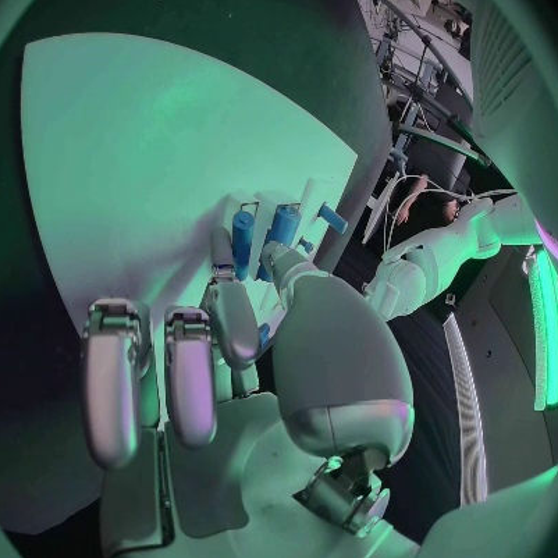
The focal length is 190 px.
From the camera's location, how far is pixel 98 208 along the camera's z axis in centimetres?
5.8

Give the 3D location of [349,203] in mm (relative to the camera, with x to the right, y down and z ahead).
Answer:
(177, -149, 435)

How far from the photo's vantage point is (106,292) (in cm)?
7.8

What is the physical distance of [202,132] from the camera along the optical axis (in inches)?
3.38

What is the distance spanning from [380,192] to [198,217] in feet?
5.53

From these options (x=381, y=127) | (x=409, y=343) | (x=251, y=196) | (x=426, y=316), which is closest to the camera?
(x=251, y=196)

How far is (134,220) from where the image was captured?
0.08 meters

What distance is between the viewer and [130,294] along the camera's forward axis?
0.306 feet

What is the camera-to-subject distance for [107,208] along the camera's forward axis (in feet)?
0.20

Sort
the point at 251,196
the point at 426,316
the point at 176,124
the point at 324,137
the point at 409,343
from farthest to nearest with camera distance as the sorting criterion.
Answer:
the point at 426,316
the point at 409,343
the point at 324,137
the point at 251,196
the point at 176,124

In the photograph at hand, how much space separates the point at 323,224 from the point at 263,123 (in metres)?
0.23

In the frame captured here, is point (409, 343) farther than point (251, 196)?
Yes

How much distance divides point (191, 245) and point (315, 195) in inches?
6.71

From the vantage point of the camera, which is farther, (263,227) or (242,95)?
(263,227)

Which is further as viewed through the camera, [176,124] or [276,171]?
[276,171]

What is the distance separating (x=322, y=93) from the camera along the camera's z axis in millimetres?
147

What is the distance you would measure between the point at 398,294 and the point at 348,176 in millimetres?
198

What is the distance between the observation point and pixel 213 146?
96 millimetres

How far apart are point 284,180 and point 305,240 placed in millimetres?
102

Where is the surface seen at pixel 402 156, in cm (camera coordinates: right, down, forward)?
(81.6, -63.4, 98.2)

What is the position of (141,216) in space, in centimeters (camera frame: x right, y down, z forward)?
(-7.2, -2.8, 8.0)

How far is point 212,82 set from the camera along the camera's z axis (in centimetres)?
7.4
